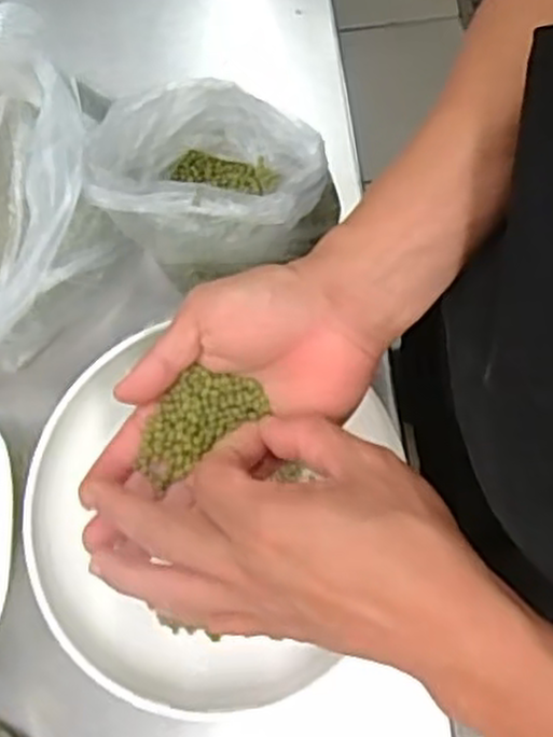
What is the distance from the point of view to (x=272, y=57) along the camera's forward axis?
0.574 metres

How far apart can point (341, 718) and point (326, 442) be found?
0.240 metres

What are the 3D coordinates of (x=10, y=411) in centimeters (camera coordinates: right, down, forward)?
(-17.4, 2.3, 55.6)

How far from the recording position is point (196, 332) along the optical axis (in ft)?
1.293

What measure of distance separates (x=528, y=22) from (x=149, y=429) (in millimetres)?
268

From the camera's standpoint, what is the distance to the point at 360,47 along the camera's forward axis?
142.4 centimetres

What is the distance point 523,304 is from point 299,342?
105 millimetres

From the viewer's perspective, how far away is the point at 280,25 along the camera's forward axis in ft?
1.880

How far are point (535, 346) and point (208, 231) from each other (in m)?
0.196

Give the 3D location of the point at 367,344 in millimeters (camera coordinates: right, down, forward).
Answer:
(43, -14, 383)

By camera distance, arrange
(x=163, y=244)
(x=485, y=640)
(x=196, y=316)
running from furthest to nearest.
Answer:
(x=163, y=244)
(x=196, y=316)
(x=485, y=640)

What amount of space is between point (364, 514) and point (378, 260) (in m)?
0.116

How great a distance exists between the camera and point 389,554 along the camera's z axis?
13.10 inches

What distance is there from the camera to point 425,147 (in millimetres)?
373

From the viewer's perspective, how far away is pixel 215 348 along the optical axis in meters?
0.393

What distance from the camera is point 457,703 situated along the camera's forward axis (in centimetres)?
33.6

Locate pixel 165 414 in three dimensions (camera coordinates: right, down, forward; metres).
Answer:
(-0.054, 0.019, 0.414)

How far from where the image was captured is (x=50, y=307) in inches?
20.30

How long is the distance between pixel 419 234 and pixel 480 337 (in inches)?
2.17

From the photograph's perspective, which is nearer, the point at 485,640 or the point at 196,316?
the point at 485,640

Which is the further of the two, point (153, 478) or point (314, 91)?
point (314, 91)

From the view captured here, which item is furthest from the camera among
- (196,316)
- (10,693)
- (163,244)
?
(10,693)
